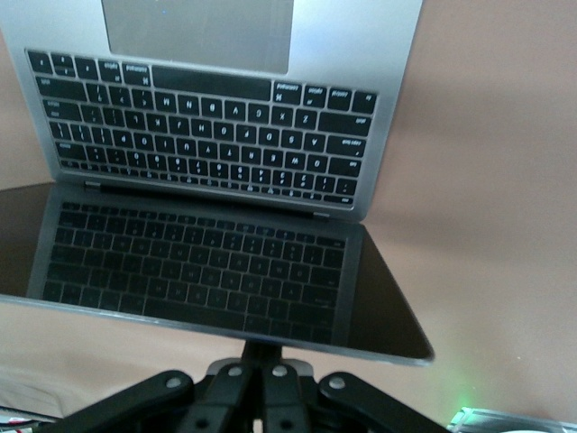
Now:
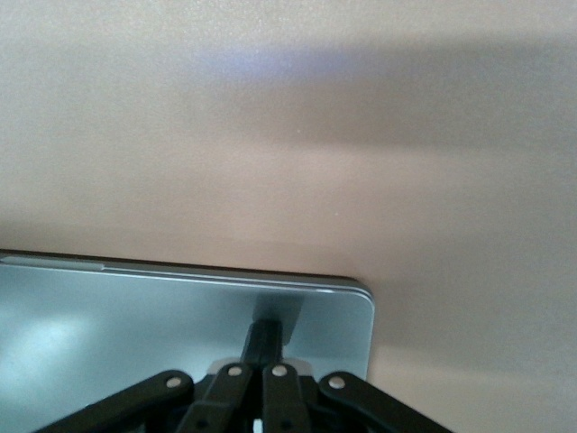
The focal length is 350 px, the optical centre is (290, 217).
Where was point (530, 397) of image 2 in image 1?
[517, 68]
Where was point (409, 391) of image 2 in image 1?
[436, 66]
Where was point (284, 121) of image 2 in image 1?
out of view
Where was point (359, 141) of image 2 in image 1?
out of view
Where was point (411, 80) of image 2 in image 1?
out of view
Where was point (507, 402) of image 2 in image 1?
[501, 76]
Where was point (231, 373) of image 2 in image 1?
on the gripper
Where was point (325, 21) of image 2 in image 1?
out of view
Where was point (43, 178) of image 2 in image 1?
out of view
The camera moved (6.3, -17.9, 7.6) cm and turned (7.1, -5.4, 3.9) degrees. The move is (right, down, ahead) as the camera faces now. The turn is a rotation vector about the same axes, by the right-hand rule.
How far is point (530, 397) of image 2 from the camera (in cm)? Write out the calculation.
Same point in image 1: (517, 68)
Lens distortion: small
Without the rotation = (517, 68) rotated by (-7.1, 5.4, -3.9) degrees = (545, 93)
Disparity in y = 93 - 397 = -304 px
Pixels from centre = 93 - 217 = -124 px
Depth = (focal length * move down - pixels from centre * move ahead) / disparity = (350 * (-17.9) - (-124) * 7.6) / (-304) = (-6265 - (-942.4)) / (-304) = -5322.6 / (-304) = 17.5 cm
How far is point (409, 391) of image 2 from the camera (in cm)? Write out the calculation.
Same point in image 1: (436, 66)
Lens distortion: small
Without the rotation = (436, 66) rotated by (-7.1, 5.4, -3.9) degrees = (459, 99)
Disparity in y = 99 - 391 = -292 px
Pixels from centre = 99 - 217 = -118 px
Depth = (focal length * move down - pixels from centre * move ahead) / disparity = (350 * (-17.9) - (-118) * 7.6) / (-292) = (-6265 - (-896.8)) / (-292) = -5368.2 / (-292) = 18.4 cm
